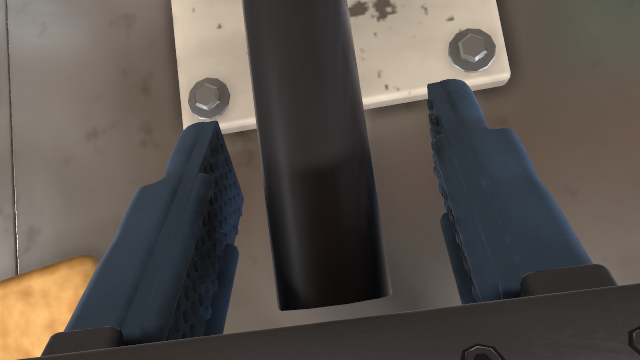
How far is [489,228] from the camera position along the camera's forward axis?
9.1 cm

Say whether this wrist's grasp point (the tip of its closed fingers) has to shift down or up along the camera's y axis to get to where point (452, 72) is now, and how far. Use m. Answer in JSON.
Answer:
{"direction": "up", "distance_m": 0.034}

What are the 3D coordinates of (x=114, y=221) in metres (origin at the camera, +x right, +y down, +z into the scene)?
(-0.093, 0.019, 0.245)

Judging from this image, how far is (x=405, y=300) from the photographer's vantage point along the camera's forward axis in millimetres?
221

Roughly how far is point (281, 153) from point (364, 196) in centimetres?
1.9

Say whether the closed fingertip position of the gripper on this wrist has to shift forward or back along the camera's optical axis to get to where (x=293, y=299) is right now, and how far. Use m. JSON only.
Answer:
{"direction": "back", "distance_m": 0.049}

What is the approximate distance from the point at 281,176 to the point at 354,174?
0.015 metres

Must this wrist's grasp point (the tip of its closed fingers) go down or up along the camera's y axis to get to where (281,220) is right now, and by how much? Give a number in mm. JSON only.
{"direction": "down", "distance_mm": 18}

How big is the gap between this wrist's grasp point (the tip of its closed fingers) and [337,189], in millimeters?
50

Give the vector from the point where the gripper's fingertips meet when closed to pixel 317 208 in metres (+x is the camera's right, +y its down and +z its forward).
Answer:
(-0.003, 0.015, -0.049)

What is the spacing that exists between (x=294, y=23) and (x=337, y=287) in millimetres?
53

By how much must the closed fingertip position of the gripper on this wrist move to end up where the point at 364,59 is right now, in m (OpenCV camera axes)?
(0.016, -0.041, 0.073)

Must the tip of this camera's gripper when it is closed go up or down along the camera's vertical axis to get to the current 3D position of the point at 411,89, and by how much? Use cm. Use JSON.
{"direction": "up", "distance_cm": 2.7}

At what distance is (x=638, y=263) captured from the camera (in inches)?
8.27

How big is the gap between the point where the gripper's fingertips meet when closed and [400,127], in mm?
86

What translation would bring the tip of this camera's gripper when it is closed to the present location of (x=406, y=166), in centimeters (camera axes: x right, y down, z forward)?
(3.4, 0.4, 7.6)

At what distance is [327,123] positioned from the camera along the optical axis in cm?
10.7

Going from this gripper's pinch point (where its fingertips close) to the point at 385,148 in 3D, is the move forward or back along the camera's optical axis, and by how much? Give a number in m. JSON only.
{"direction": "forward", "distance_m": 0.078}

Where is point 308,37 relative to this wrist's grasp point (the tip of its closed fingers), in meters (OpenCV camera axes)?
(-0.005, -0.019, -0.044)

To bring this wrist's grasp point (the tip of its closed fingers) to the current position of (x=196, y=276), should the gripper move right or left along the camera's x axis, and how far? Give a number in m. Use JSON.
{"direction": "left", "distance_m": 0.029}
